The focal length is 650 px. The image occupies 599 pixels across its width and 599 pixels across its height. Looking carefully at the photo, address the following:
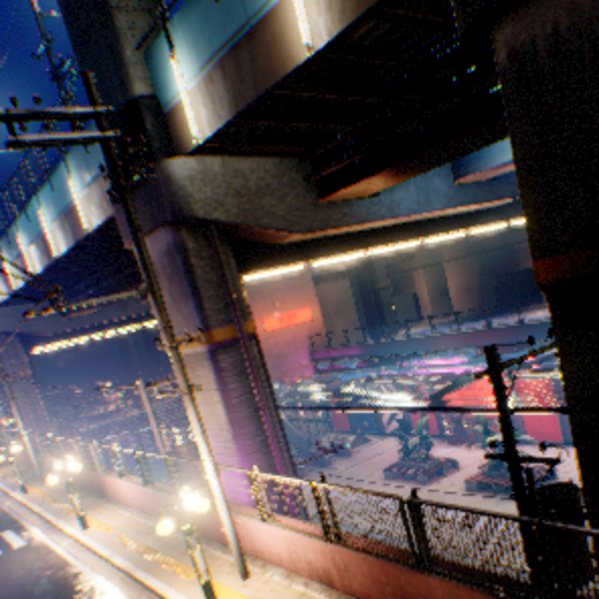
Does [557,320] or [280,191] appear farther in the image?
[280,191]

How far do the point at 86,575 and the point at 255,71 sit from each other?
12836 millimetres

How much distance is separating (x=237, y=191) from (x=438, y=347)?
2649cm

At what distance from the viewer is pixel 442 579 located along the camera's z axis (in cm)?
856

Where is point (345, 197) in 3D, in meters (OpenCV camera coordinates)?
(1.43, -2.78, 19.55)

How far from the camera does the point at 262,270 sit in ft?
64.3

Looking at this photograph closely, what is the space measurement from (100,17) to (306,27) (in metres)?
7.69

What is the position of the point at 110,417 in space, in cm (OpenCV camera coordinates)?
(-1423, 945, 5185)

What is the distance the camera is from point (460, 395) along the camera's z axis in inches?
1583

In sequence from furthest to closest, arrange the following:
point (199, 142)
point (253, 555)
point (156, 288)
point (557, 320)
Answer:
point (199, 142) → point (253, 555) → point (156, 288) → point (557, 320)

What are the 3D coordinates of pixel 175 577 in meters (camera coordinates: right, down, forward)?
(-2.82, 6.34, 14.39)

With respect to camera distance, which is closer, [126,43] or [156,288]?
[156,288]

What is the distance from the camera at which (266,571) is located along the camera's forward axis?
13.2 meters

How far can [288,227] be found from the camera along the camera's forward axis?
61.0ft

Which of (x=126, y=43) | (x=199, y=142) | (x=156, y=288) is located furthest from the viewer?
(x=126, y=43)

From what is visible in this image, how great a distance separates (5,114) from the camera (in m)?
12.3

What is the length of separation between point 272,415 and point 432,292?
183ft

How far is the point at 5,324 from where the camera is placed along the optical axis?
1766 inches

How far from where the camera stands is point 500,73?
328 inches

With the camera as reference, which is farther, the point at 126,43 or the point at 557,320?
the point at 126,43

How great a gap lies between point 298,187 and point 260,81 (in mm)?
5004

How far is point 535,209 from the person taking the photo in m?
8.12

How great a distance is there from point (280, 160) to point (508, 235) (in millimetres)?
46735
